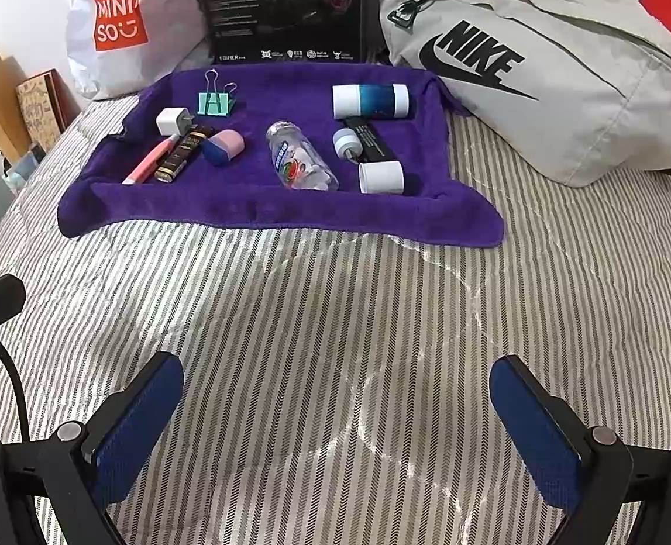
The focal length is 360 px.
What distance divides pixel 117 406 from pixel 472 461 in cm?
19.7

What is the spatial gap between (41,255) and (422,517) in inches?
16.10

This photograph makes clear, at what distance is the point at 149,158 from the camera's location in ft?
1.054

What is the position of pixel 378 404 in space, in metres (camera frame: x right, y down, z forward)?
(0.026, 0.082, 0.211)

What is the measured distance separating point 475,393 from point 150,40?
1.701ft

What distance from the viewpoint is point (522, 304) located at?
0.793 ft

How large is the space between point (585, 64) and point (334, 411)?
0.330m

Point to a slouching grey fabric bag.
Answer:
[553, 59]

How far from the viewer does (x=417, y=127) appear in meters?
0.336

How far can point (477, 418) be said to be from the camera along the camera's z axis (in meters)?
0.202

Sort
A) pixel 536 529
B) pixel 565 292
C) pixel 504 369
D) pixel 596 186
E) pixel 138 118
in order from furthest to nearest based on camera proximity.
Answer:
pixel 138 118, pixel 596 186, pixel 565 292, pixel 536 529, pixel 504 369

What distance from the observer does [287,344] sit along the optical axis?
236 mm

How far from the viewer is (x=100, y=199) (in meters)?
0.283

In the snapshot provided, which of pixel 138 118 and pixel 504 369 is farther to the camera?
pixel 138 118

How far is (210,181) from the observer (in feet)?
1.027

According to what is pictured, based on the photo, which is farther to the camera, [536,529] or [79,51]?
[79,51]

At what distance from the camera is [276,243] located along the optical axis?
0.910 ft

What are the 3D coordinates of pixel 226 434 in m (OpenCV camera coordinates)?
(-0.068, 0.102, 0.204)
